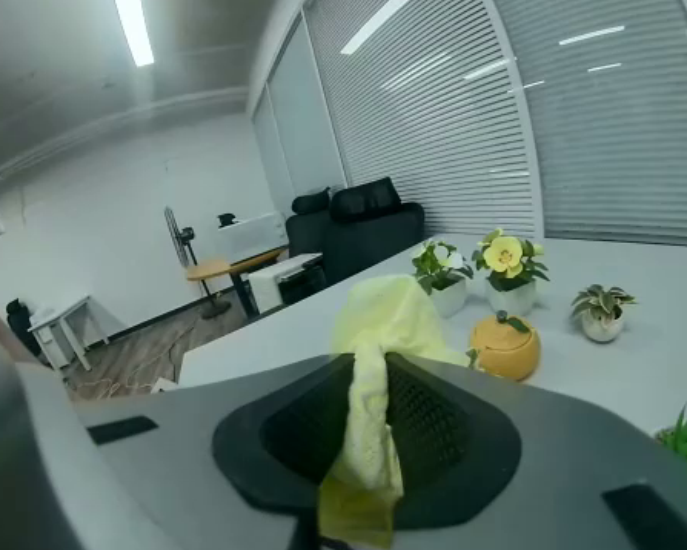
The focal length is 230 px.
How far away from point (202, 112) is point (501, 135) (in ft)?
12.92

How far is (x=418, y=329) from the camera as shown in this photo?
4.71 inches

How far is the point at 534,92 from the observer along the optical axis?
0.41m

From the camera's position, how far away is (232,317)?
2526mm

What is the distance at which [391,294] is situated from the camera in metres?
0.12

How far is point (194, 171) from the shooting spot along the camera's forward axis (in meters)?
2.87

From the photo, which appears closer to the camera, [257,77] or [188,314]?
[257,77]

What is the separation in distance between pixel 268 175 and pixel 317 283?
2.65 meters

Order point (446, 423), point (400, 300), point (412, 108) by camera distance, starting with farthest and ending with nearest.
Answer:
point (412, 108), point (400, 300), point (446, 423)

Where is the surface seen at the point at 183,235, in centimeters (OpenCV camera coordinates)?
(-190.5, -40.9, 248.0)

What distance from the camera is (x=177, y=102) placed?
2.28 meters

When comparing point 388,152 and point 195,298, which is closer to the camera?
point 388,152

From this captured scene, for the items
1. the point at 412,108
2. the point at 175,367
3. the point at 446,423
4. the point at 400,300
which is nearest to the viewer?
the point at 446,423

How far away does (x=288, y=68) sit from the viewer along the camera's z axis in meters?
1.53

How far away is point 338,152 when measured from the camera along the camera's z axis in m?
1.38

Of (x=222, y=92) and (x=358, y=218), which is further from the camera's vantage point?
(x=222, y=92)

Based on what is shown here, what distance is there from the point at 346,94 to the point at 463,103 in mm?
774

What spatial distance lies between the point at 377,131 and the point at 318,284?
86.2 cm

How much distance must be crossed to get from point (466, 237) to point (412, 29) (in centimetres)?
88.0

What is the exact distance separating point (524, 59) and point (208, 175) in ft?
12.15

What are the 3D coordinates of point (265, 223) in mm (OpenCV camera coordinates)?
(-573, -362, 1624)

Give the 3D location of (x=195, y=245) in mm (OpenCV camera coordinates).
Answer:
(-2126, -375, 3071)

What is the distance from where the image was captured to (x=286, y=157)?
7.416ft
